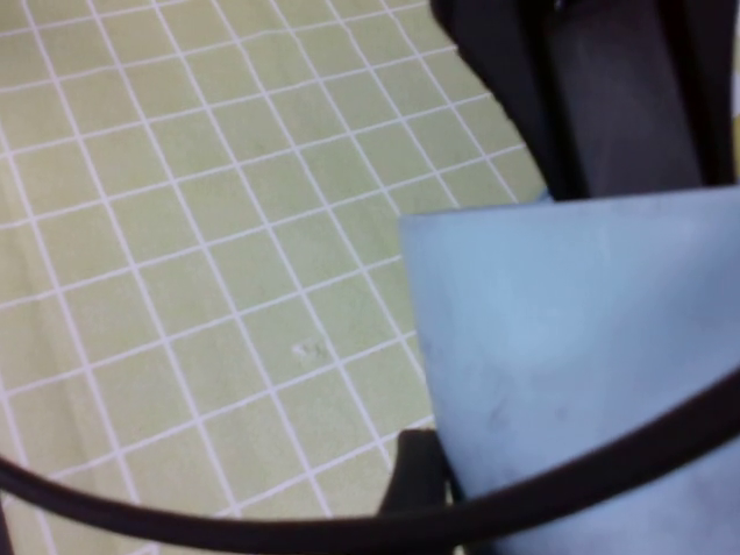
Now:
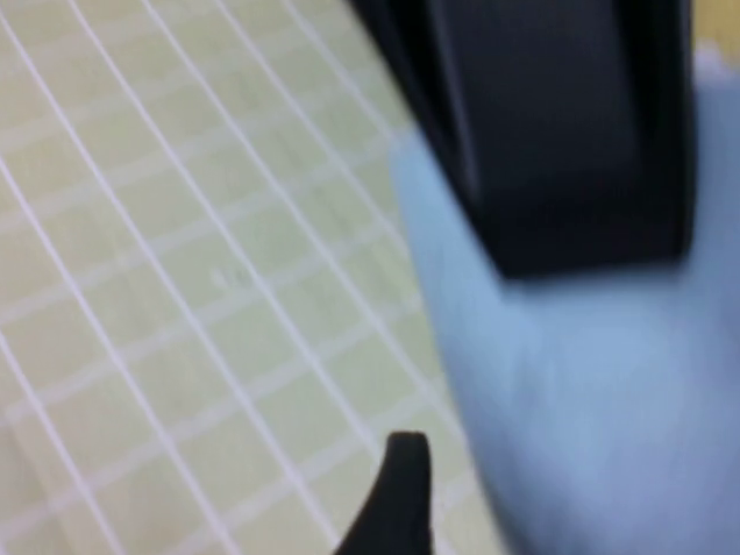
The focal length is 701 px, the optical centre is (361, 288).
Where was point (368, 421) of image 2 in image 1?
hidden
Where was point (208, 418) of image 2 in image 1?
[277, 487]
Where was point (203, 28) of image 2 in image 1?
[303, 112]
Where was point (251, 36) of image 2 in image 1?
[347, 122]
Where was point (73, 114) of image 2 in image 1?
[179, 182]
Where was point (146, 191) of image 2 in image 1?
[238, 259]
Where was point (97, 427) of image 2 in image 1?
[171, 484]
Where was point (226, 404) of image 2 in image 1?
[295, 475]
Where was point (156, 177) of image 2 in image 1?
[249, 247]
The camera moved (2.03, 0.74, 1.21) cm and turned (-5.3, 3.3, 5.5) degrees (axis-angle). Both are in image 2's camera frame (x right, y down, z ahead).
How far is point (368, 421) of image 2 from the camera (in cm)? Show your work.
Same point in image 1: hidden, so can't triangulate
Estimated depth ~ 35.2 cm
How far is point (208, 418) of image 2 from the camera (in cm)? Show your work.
Same point in image 1: (277, 487)
Lens distortion: small
With the camera's turn undone = (277, 487) rotated by (5.3, -3.3, -5.5) degrees = (254, 429)
Parallax in x = 254 - 208 = 46 px
Pixels from centre = 254 - 361 = -107 px
Depth = (focal length * move right - pixels from centre * move ahead) / parallax = (701 * 2.03 - (-107) * 1.21) / 46 = (1423.03 - (-129.47)) / 46 = 1552.5 / 46 = 33.8 cm
